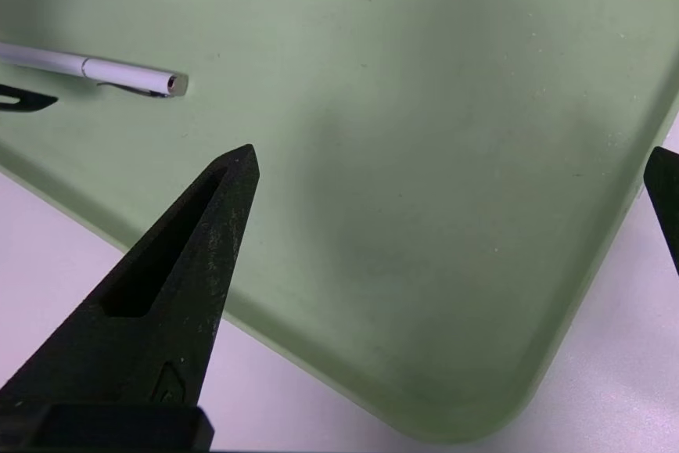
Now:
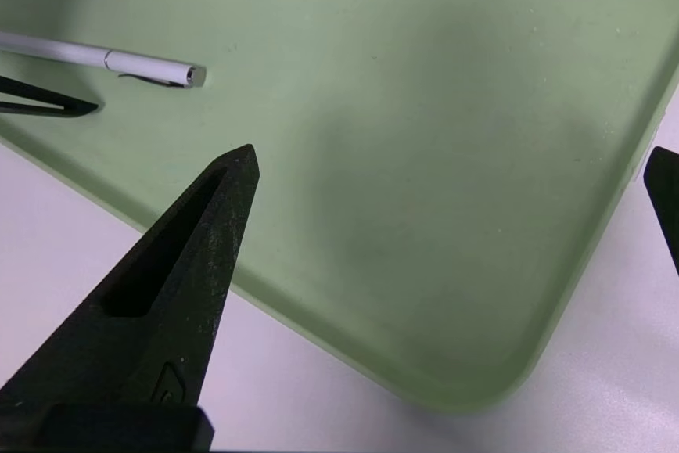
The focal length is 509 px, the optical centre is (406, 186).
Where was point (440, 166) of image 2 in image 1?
[436, 179]
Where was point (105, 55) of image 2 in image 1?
[82, 62]
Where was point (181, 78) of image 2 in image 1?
[162, 87]
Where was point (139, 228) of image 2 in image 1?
[119, 245]
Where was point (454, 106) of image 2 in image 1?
[450, 116]
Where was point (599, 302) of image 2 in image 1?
[605, 324]
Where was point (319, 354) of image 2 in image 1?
[309, 379]
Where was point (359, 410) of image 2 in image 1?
[352, 438]
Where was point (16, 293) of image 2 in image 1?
out of view
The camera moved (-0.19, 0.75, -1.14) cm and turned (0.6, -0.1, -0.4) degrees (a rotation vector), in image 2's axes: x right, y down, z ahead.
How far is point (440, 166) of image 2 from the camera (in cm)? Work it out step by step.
Match in image 1: (436, 179)
Lens distortion: small
Corrected for the turn = (436, 179) rotated by (-0.6, 0.1, 0.4) degrees = (437, 185)
Shift in y = 185 - 166 = 19 px
Pixels from centre = 185 - 186 = -1 px
Depth = (focal length * move down - pixels from centre * move ahead) / shift = (509 * 0.75 - (-1) * (-1.14)) / 19 = (381.75 - 1.14) / 19 = 380.61 / 19 = 20.0 cm
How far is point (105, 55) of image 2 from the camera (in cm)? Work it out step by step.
Match in image 1: (82, 62)
Lens distortion: small
Corrected for the turn = (82, 62) rotated by (-0.6, 0.1, 0.4) degrees = (85, 66)
Shift in x = 85 - 105 = -20 px
Pixels from centre = 85 - 406 = -321 px
Depth = (focal length * move right - pixels from centre * move ahead) / shift = (509 * (-0.19) - (-321) * (-1.14)) / (-20) = (-96.71 - 365.94) / (-20) = -462.65 / (-20) = 23.1 cm
